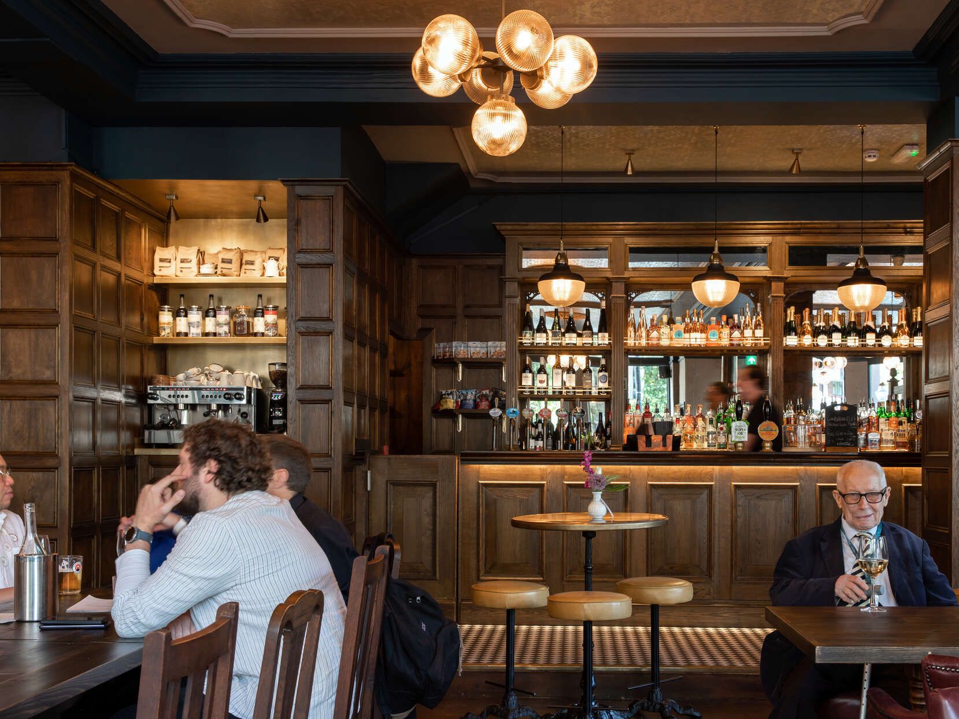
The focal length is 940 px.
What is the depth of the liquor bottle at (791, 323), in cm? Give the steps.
Edge pixels: (790, 306), (791, 345)
Physical size ~ 34.8 cm
Size in pixels = sqrt((791 - 790)**2 + (345 - 306)**2) = 39 px
Depth = focal length * physical size / size in pixels = 940 * 34.8 / 39 = 838.8 cm
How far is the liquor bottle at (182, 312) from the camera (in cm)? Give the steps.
Edge pixels: (180, 294), (182, 337)
Physical size ~ 31.0 cm
Size in pixels = sqrt((182 - 180)**2 + (337 - 294)**2) = 43 px
Depth = focal length * physical size / size in pixels = 940 * 31.0 / 43 = 677.7 cm
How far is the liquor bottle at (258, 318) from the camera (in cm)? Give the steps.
Edge pixels: (258, 293), (258, 337)
Physical size ~ 31.0 cm
Size in pixels = 337 - 293 = 44 px
Depth = focal length * physical size / size in pixels = 940 * 31.0 / 44 = 662.3 cm
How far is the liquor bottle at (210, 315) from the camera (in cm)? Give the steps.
Edge pixels: (209, 294), (209, 336)
Physical size ~ 30.5 cm
Size in pixels = 336 - 294 = 42 px
Depth = focal length * physical size / size in pixels = 940 * 30.5 / 42 = 682.6 cm
